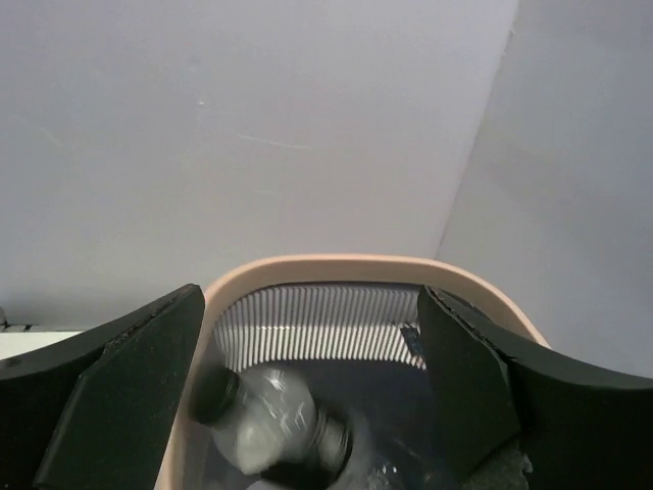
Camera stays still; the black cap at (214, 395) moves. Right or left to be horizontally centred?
right
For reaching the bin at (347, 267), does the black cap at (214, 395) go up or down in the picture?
up
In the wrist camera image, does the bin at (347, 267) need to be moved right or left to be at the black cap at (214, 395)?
left
